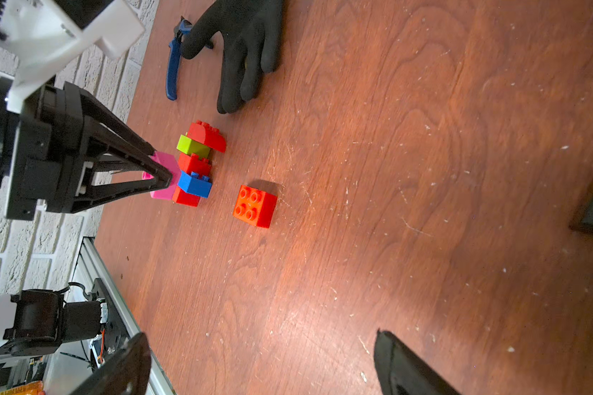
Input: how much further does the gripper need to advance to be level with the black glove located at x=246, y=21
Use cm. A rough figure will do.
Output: Roughly 28 cm.
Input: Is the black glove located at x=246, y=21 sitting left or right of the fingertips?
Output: Left for the black glove located at x=246, y=21.
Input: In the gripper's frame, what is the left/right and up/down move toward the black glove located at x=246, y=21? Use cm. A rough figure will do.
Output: Go 2 cm to the left and 15 cm up.
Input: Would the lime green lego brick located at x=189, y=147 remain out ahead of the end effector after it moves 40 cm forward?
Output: No.
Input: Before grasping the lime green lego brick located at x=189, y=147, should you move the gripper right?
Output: No.
